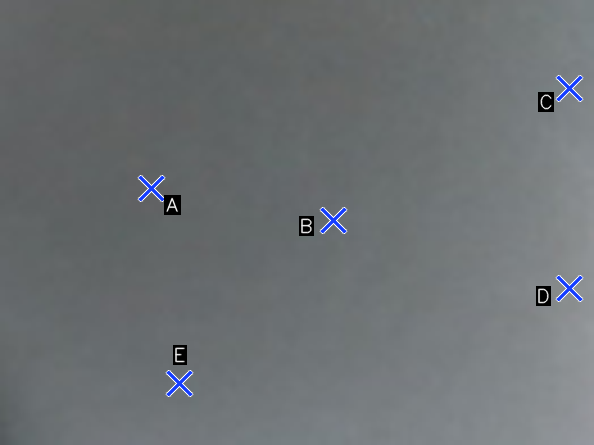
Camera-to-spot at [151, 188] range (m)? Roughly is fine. 0.05 metres
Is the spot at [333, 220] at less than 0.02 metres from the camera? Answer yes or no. no
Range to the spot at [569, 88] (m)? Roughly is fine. 0.06 metres
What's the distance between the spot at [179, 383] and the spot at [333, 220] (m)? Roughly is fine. 0.01 metres
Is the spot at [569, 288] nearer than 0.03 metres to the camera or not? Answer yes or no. no
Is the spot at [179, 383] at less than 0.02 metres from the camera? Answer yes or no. no
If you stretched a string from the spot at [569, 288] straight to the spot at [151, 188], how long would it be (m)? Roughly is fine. 0.02 metres
